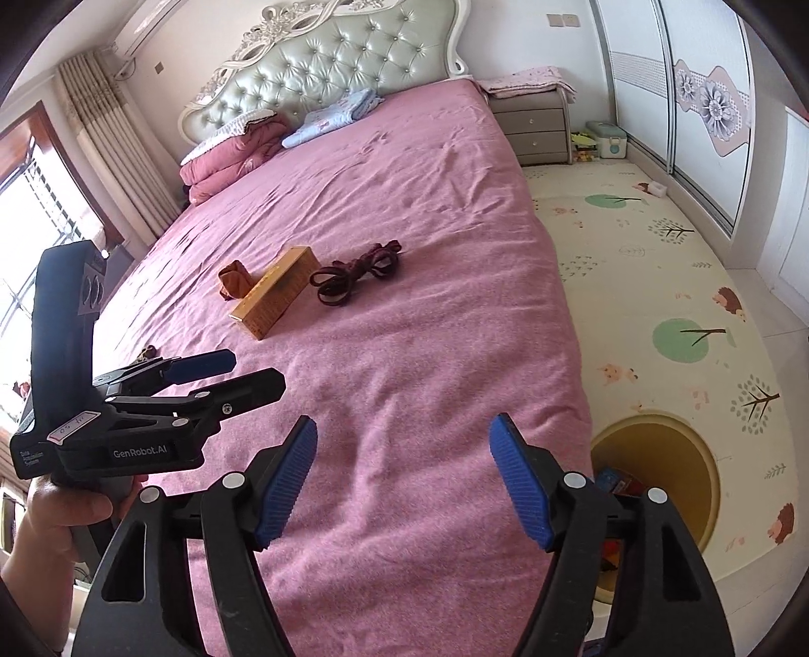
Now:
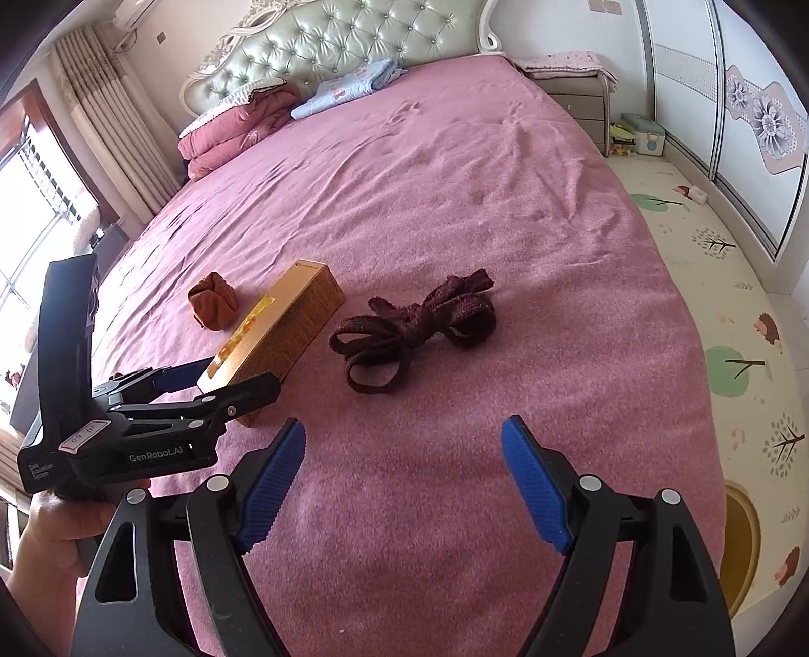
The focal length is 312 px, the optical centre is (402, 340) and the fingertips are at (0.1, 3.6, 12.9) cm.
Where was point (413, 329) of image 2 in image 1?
[353, 270]
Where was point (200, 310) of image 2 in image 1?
[227, 283]
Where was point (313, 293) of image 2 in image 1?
[301, 263]
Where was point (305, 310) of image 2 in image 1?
[296, 271]
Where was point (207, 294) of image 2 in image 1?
[232, 273]
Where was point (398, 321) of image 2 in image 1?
[345, 268]
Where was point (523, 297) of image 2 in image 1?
[418, 253]
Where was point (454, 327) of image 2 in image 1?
[375, 268]
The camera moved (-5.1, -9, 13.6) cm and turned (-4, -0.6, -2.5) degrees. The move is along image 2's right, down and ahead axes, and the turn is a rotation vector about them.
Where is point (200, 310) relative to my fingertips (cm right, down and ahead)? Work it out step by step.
Match in image 1: (227, 283)
Lens distortion: too large to triangulate
Depth ≈ 25.3 cm
Right of the camera ≈ -19.4 cm
Down from the camera ≈ -2.9 cm
Offset = (right, down, depth) - fingertips = (-19.4, -2.9, 25.3) - (0.1, 3.6, 12.9) = (-19.5, -6.5, 12.4) cm
Between the fingers? no
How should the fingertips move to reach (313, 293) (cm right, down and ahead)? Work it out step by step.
Match in image 1: (301, 263)
Lens distortion: too large to triangulate
Depth ≈ 21.1 cm
Right of the camera ≈ -6.2 cm
Down from the camera ≈ -3.3 cm
Offset = (right, down, depth) - fingertips = (-6.2, -3.3, 21.1) - (0.1, 3.6, 12.9) = (-6.3, -6.9, 8.2) cm
Between the fingers? no
